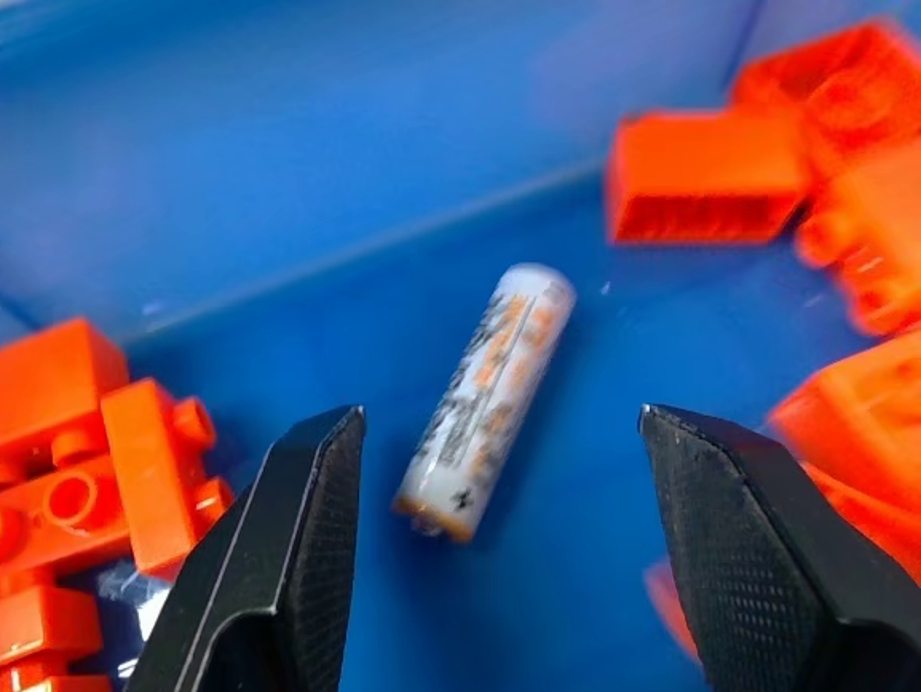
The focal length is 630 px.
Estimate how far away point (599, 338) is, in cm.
12.7
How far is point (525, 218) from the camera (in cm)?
14.0
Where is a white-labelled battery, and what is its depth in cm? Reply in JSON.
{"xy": [458, 462], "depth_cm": 10.6}
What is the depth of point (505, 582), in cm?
10.7
